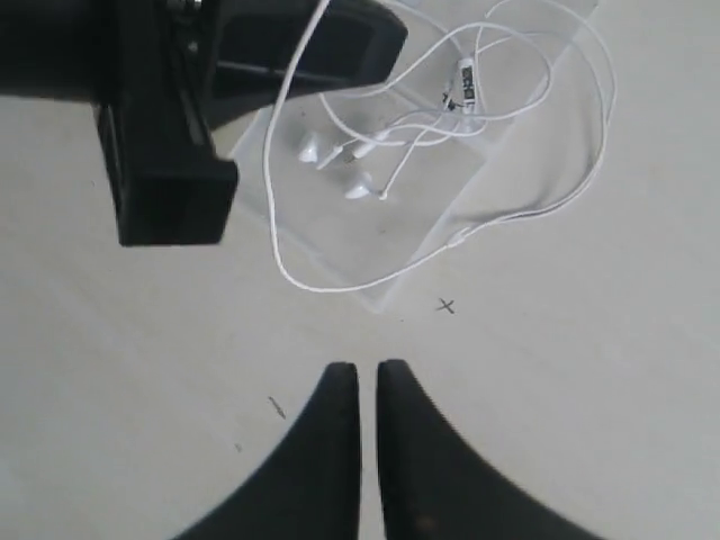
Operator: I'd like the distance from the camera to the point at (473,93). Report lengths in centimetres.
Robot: 26.9
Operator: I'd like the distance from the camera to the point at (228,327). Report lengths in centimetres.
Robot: 30.2
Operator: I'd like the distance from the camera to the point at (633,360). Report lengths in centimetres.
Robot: 25.8
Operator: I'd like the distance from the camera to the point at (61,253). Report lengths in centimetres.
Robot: 32.5
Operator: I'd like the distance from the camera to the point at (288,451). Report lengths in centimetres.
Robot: 8.3
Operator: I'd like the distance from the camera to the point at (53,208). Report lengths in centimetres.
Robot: 32.5
